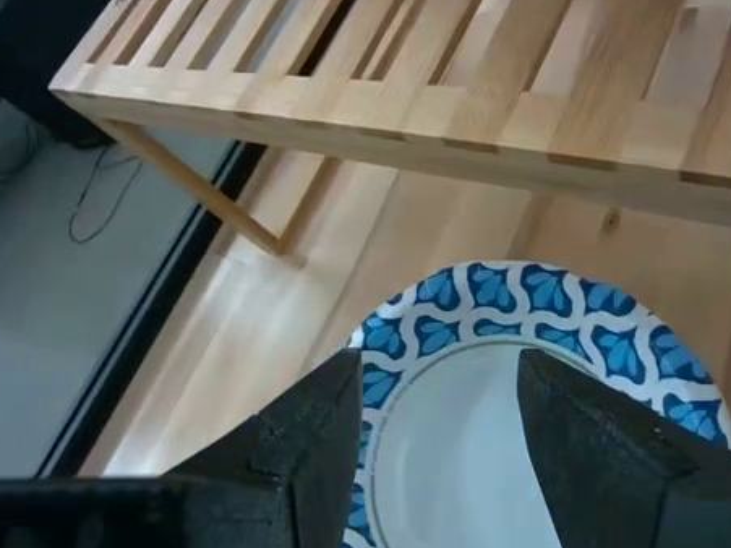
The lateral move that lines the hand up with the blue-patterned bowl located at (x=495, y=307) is 4 cm right.
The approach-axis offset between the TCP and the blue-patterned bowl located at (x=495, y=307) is 14 cm.
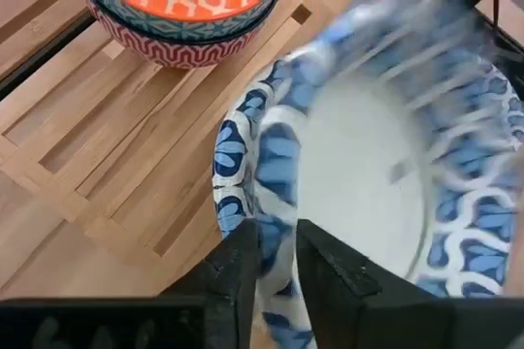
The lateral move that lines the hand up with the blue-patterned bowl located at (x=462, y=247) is 12 cm right.
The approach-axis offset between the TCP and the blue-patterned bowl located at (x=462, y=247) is 7 cm.
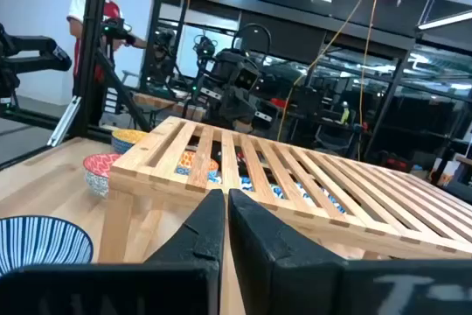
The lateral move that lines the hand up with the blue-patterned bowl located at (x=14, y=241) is 21 cm left.
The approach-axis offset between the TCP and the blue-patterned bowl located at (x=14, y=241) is 15 cm.
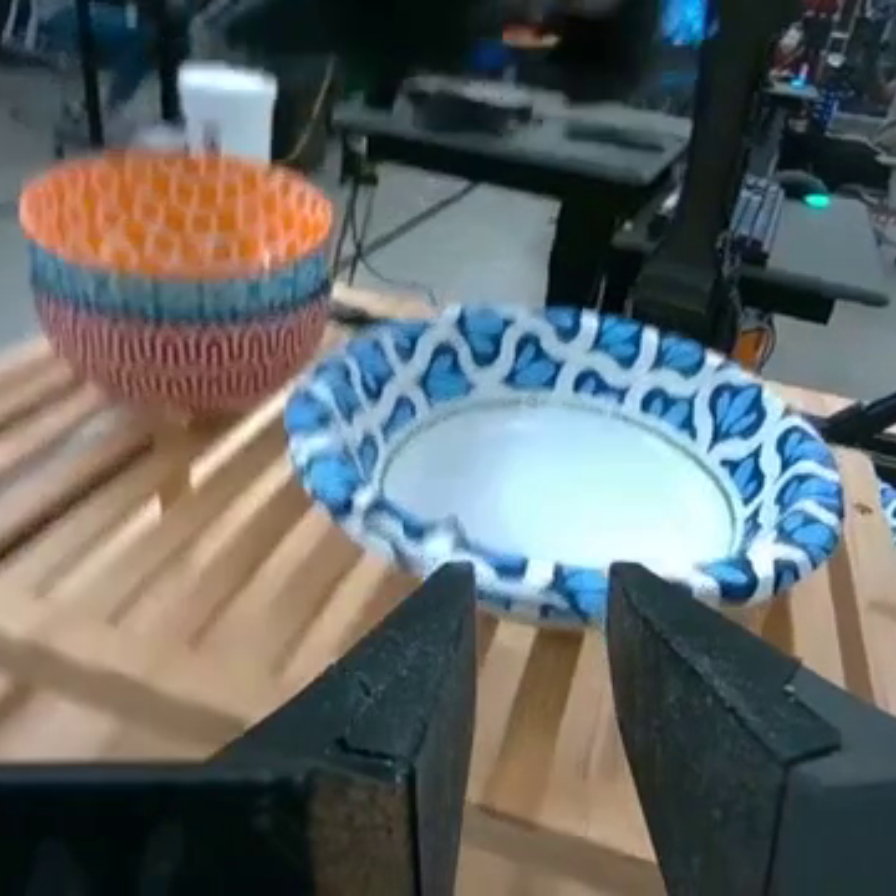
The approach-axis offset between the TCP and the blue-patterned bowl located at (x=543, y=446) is 20 cm.
